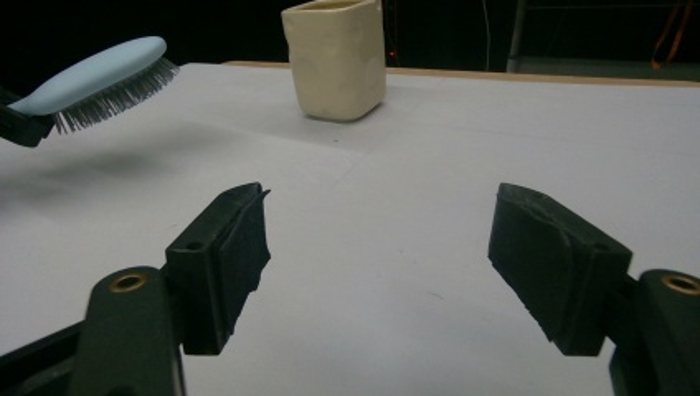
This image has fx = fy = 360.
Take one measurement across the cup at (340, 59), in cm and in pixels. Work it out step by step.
True size: about 9.4 cm
Edge pixels: (291, 63), (383, 56)
Apparent size = sqrt((383 - 291)^2 + (63 - 56)^2) = 92 px
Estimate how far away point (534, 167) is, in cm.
26.8
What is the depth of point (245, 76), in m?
0.580
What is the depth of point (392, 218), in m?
0.236
